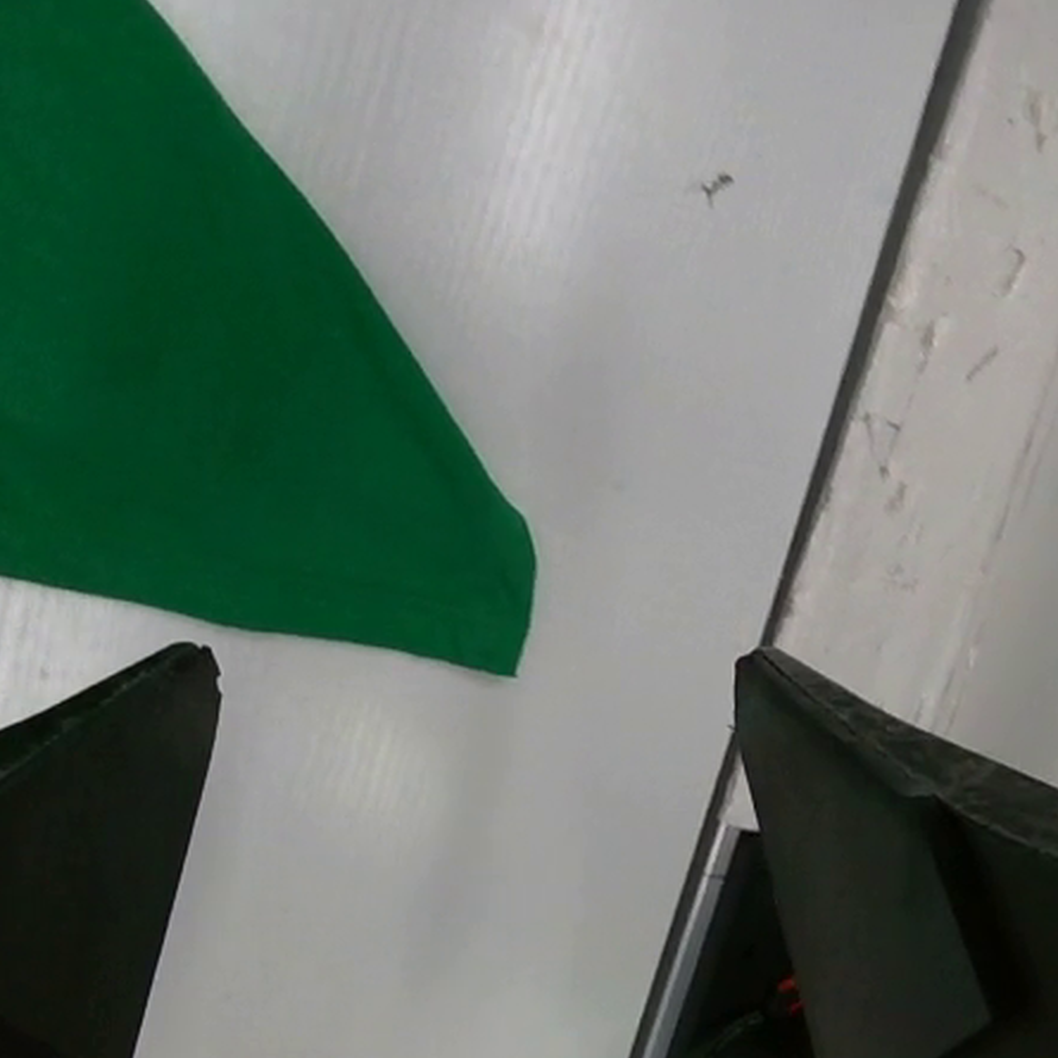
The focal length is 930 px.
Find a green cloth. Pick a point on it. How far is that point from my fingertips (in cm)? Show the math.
Where the fingertips would meet: pixel (476, 657), depth ≈ 14.9 cm
Green cloth: pixel (65, 345), depth ≈ 25.4 cm
Forward = object depth - fingertip depth = 25.4 - 14.9 = 10.5 cm
Right of the fingertips ≈ -11.7 cm
Down from the fingertips ≈ -7.4 cm
Straight-line distance = sqrt(forward^2 + right^2 + down^2) = sqrt(10.5^2 + (-11.7)^2 + (-7.4)^2) = 17.4 cm
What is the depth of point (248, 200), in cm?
26.3
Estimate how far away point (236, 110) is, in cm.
26.3
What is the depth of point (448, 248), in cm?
28.9
